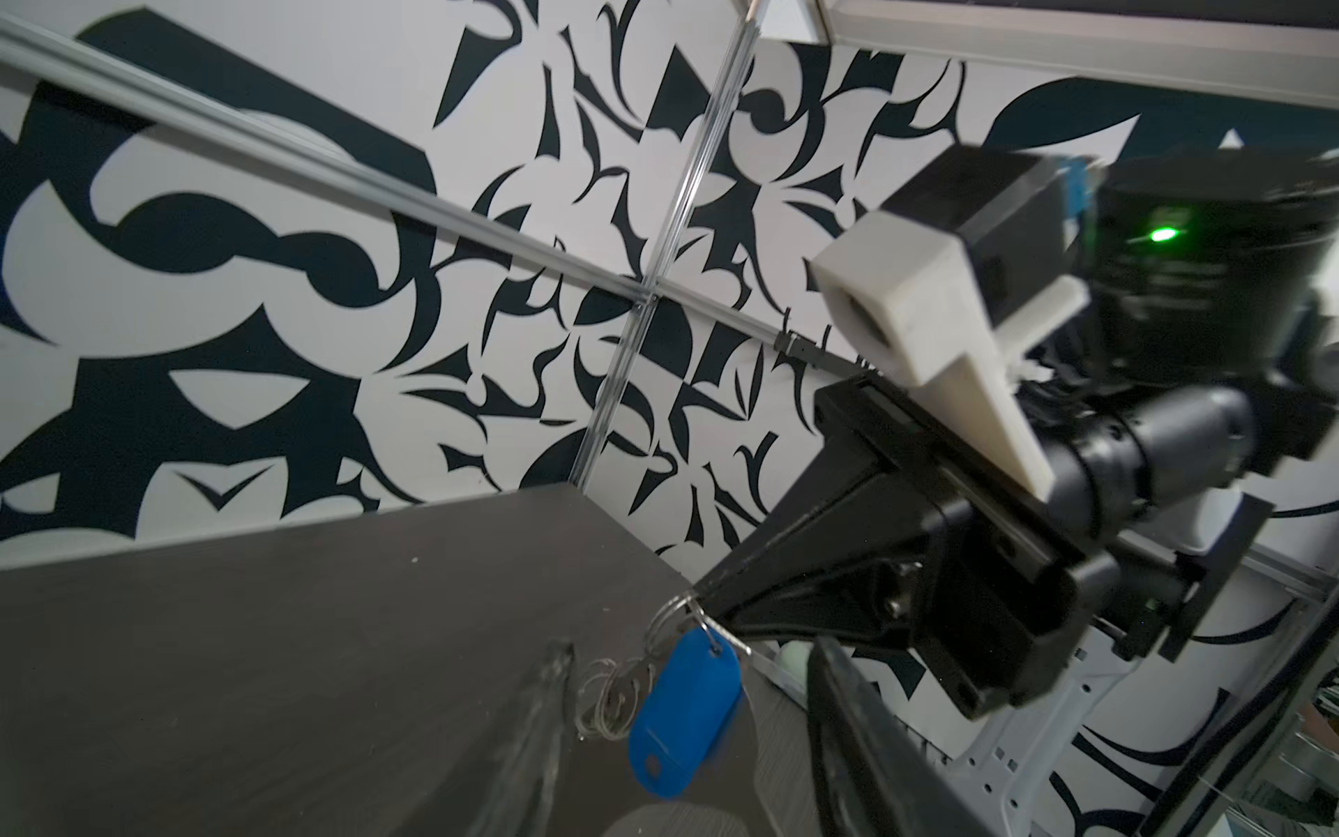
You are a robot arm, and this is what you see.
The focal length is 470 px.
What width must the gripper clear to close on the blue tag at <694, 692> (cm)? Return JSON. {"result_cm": 2.1}
